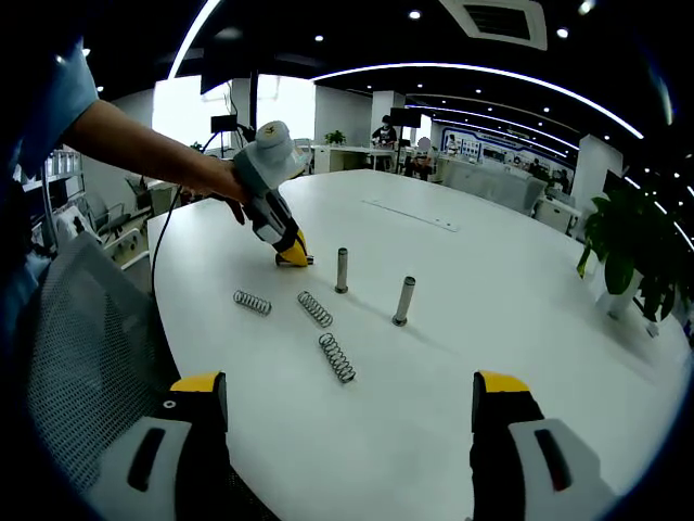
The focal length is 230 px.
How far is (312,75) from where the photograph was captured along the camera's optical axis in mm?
3610

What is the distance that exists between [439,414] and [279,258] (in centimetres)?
29.3

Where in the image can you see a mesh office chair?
(66, 359)

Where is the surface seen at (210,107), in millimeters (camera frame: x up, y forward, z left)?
(2948, 2824, 2573)

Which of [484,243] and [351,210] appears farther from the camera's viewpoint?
[351,210]

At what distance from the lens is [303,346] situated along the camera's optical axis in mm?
215

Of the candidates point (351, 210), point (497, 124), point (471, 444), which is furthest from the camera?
point (497, 124)

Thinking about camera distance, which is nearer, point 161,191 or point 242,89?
point 161,191

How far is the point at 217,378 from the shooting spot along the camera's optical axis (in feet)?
0.289

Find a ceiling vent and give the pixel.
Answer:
(499, 16)

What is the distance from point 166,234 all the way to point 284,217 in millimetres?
379

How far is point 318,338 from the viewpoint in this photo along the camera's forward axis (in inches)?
8.92

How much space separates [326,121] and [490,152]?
4291 mm

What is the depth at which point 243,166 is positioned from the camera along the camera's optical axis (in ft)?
0.710

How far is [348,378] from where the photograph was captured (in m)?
0.180

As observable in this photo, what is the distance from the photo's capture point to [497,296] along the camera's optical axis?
0.298 meters

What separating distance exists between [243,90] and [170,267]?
15.610 feet

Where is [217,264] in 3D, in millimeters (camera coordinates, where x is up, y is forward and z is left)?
(7, 330, 219)

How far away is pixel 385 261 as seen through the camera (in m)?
0.366
